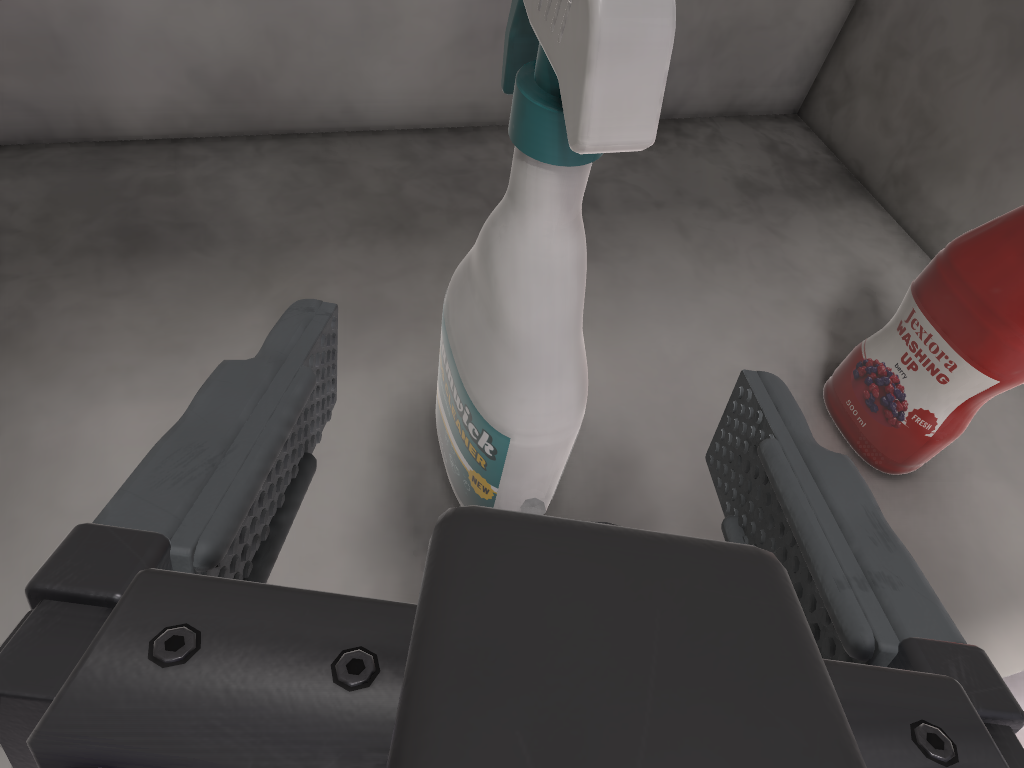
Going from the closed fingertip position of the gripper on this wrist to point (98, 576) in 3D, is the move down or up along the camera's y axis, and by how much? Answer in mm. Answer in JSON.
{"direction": "down", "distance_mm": 23}

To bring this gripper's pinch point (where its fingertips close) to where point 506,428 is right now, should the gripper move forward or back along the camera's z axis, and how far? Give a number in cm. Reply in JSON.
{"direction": "forward", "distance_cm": 11.0}

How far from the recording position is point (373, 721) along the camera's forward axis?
2.39 inches

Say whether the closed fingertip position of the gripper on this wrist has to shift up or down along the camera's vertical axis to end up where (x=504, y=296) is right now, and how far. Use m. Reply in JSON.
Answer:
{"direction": "up", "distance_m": 0.033}

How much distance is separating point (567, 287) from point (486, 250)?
0.034 meters

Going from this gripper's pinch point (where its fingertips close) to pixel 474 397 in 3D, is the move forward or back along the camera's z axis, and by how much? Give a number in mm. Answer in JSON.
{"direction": "forward", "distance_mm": 118}

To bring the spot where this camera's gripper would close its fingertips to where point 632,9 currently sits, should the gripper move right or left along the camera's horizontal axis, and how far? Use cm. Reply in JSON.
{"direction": "right", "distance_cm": 2.4}

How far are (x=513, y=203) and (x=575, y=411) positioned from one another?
3.55 inches

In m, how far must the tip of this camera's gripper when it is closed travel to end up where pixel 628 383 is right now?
0.278

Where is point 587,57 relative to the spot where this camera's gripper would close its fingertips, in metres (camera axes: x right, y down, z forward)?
(0.014, -0.081, 0.002)

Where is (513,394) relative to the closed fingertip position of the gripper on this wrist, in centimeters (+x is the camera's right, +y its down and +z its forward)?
(-0.5, 0.4, 10.1)

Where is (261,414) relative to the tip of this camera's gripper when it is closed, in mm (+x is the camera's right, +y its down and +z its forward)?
(-48, 5, -48)

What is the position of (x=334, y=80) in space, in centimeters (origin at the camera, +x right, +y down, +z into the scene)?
(-14.1, -24.1, 51.3)

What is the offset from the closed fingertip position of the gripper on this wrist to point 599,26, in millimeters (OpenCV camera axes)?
(16, -86, -2)

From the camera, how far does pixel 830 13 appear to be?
0.591 meters

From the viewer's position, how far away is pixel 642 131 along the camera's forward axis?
0.175 m

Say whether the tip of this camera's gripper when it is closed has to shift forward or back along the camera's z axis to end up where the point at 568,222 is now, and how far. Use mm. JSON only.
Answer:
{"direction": "forward", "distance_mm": 72}

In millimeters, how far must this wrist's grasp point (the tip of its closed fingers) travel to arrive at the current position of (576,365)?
105

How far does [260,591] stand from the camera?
0.230 feet

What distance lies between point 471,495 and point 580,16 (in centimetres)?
22.7
